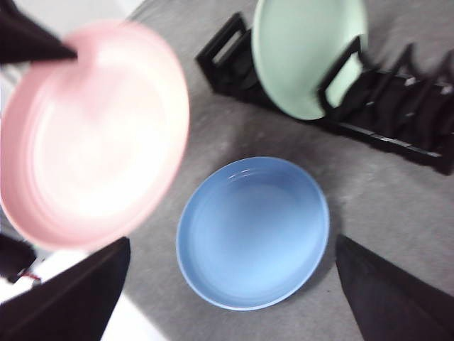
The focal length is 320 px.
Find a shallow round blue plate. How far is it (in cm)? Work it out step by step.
Pixel: (252, 231)
Opposite edges: (176, 234), (329, 234)
Span in pixels = 329 - 176 = 153 px
Real span: about 19.6 cm
Distance = focal length * real span / span in pixels = 320 * 19.6 / 153 = 41.0 cm
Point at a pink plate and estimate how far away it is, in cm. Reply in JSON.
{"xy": [92, 134], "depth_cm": 29.8}
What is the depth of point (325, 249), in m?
0.376
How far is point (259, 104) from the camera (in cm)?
53.1
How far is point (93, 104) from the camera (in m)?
0.299
